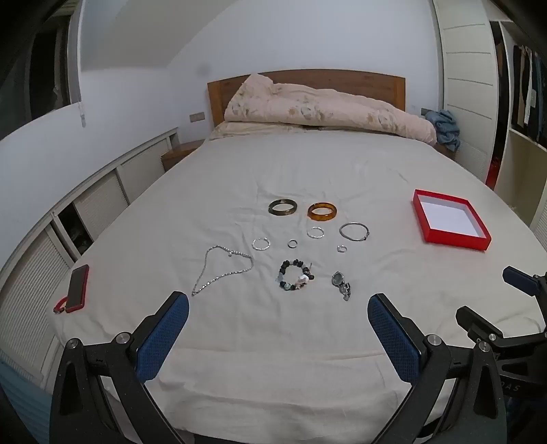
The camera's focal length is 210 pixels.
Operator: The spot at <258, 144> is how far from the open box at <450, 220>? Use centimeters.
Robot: 104.1 centimeters or so.
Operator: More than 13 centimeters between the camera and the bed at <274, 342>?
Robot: Yep.
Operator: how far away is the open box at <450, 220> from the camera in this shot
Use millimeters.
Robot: The open box at <450, 220> sits about 444 millimeters away.
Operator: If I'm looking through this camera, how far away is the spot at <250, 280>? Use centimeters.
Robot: The spot at <250, 280> sits about 37.3 centimeters away.
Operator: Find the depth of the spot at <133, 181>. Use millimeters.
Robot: It's roughly 1348 millimeters from the lens.
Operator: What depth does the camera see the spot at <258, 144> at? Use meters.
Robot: Its depth is about 1.151 meters.
